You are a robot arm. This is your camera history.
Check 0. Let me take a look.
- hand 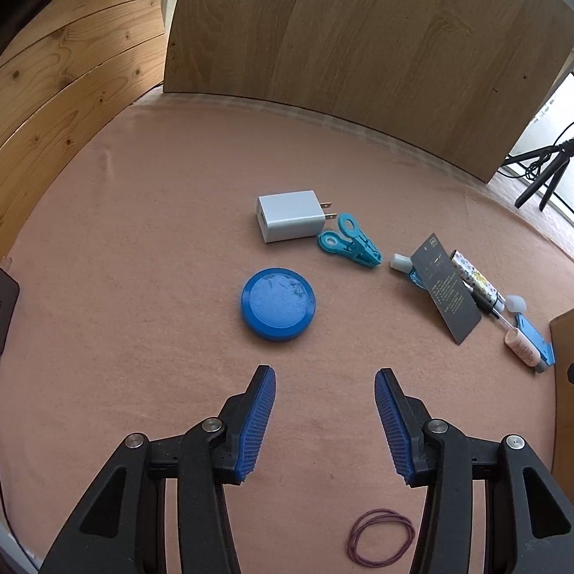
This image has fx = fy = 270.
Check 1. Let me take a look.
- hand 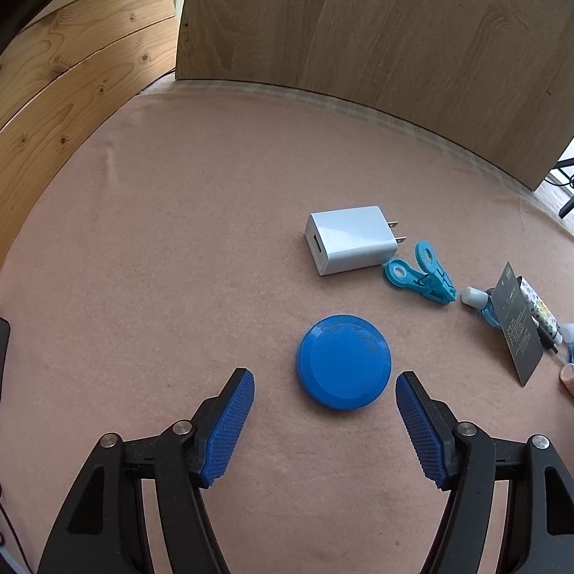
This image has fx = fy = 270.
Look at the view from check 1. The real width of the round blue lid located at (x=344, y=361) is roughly 4.9 cm.
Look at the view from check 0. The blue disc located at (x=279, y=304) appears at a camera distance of 17.4 cm.
